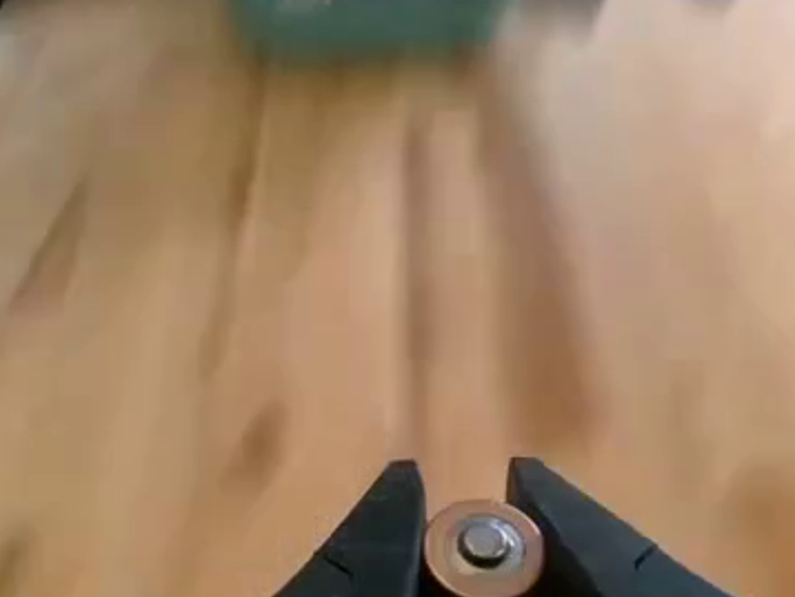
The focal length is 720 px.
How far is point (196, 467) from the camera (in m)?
0.322
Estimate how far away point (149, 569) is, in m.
0.296
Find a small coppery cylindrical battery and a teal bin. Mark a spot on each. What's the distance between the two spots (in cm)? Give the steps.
Small coppery cylindrical battery: pixel (480, 538), depth ≈ 8.4 cm
Teal bin: pixel (391, 12), depth ≈ 44.7 cm
Offset in the image plane ≈ 24.2 cm
Depth offset = 44.7 - 8.4 = 36.3 cm
Total distance = √(offset in the image plane² + depth offset²) = √(24.2² + 36.3²) = 43.6 cm
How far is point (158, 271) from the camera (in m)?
0.392
